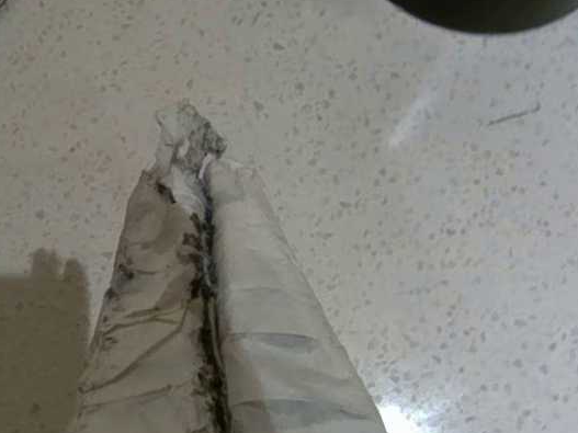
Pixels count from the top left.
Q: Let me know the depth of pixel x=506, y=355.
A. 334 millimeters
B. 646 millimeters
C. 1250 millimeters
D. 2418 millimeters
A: A.
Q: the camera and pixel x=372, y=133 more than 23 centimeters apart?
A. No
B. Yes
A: B.
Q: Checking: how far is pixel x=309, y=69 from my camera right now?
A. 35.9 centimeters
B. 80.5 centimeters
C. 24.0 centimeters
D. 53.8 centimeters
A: A.
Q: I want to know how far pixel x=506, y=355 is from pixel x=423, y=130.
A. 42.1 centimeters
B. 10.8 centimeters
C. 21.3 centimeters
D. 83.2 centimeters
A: B.
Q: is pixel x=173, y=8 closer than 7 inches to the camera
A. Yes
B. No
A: B.
